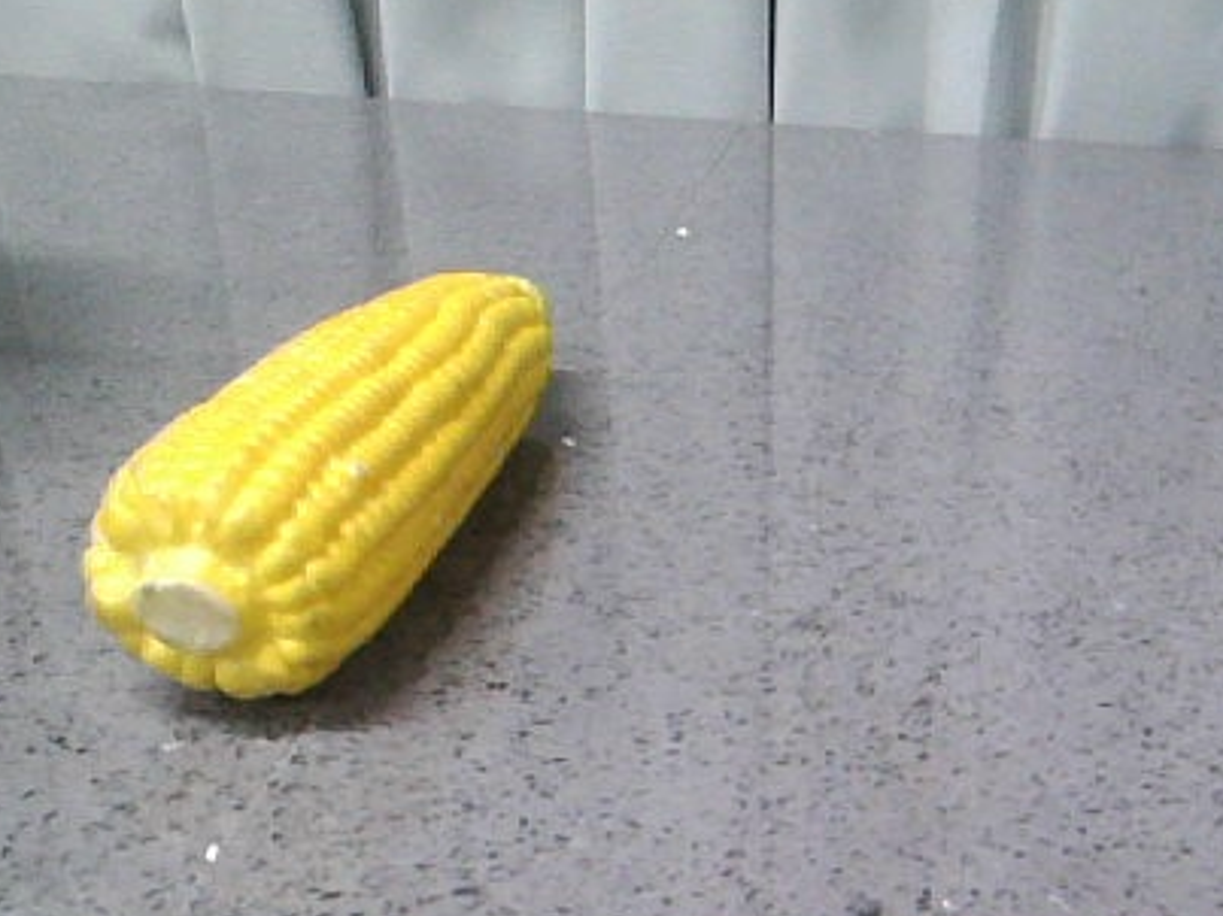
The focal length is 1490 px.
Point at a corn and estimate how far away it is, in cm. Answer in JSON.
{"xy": [289, 508], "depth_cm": 25.5}
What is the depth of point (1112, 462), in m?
0.385
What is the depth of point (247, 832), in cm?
24.2
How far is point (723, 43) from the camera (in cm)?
71.5
